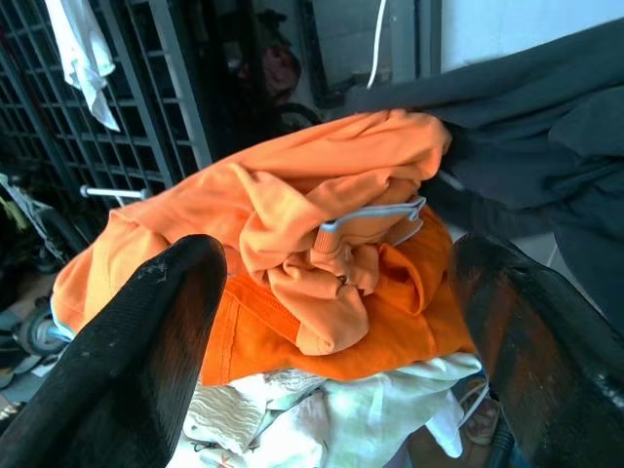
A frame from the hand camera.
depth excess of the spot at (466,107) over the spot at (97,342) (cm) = 23.3
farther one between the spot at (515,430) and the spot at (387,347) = spot at (387,347)
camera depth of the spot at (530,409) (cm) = 7.0
